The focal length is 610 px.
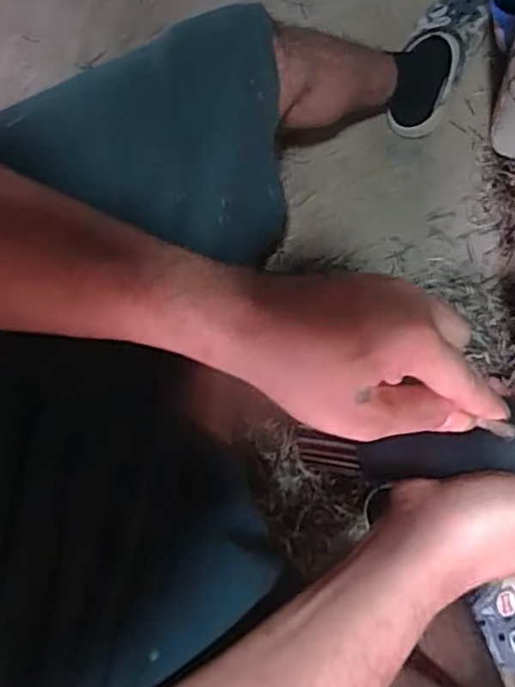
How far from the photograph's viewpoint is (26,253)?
0.316m

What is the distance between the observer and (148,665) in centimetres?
39.7

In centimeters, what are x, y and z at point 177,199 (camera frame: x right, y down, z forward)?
(-6.1, -12.1, 48.2)

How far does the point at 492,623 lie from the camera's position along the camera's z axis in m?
0.767

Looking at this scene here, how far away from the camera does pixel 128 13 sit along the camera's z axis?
102.8 centimetres

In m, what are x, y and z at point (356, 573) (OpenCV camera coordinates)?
(0.054, 0.105, 0.349)

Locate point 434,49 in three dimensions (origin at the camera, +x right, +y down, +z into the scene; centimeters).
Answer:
(26.5, -44.5, 81.1)

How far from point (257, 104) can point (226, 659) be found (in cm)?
39.5

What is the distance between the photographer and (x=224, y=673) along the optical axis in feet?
1.169

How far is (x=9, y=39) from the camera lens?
1065 millimetres

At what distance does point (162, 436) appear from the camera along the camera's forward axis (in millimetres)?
404

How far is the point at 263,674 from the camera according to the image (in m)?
0.343

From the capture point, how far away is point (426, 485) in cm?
35.6
